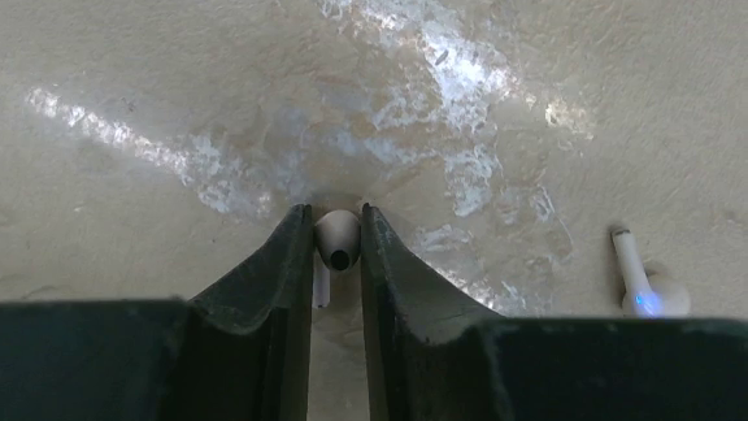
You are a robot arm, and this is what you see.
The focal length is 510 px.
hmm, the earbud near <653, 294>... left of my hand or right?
right
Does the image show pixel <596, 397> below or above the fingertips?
below
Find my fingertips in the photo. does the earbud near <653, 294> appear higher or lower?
lower
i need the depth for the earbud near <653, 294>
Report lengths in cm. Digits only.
14.7
